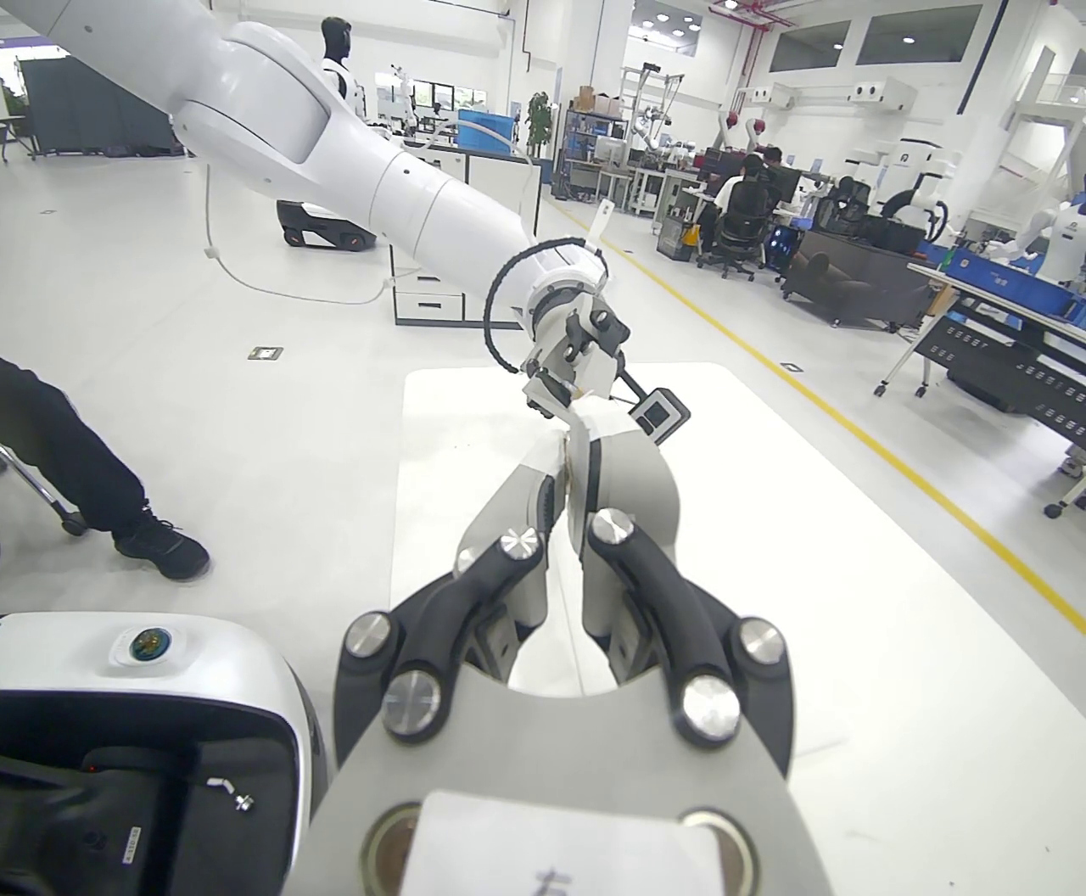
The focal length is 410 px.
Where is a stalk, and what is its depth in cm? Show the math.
Location: (657, 412)
Edge pixels: (645, 397), (675, 430)
Size in the image = √((675 − 645)² + (430 − 397)²) = 45 px
True size ≈ 3.7 cm
Depth = focal length × true size ÷ size in the image = 410 × 3.7 ÷ 45 = 33.7 cm
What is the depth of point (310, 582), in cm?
111.9
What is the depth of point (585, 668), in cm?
31.9
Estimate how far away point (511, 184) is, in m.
2.12
